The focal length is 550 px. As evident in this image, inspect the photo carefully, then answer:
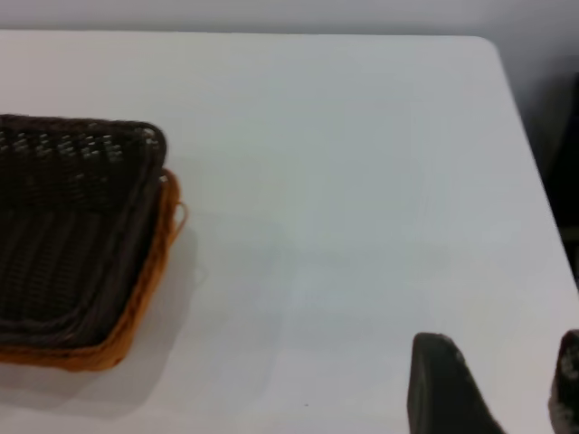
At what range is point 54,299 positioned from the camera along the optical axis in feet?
1.673

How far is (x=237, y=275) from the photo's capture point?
53.0 cm

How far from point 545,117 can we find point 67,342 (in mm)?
827

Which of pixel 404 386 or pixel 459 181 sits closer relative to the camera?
pixel 404 386

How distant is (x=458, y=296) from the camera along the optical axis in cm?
51.6

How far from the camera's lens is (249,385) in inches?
18.50

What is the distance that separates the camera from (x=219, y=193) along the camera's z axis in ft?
1.922

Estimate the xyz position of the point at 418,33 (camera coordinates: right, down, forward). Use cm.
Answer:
(18.6, -26.4, 77.3)

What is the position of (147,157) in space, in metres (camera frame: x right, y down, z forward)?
(-0.112, -0.052, 0.453)

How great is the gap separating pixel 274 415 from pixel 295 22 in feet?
1.758

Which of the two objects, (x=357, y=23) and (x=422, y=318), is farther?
(x=357, y=23)

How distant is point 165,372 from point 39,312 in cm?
13.1

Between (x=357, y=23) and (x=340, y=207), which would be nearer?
(x=340, y=207)

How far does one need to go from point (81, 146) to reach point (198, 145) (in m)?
0.156

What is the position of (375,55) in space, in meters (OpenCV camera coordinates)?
(0.117, -0.213, 0.708)

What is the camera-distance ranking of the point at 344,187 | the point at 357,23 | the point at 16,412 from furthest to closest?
1. the point at 357,23
2. the point at 344,187
3. the point at 16,412

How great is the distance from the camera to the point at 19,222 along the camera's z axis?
0.556 metres

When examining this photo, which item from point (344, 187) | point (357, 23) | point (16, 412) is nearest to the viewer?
point (16, 412)

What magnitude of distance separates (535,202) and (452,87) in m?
0.183

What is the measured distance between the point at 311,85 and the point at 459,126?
18.2 centimetres

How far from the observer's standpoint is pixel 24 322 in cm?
38.2

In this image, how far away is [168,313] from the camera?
0.508m

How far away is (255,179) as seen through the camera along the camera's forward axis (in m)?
0.596
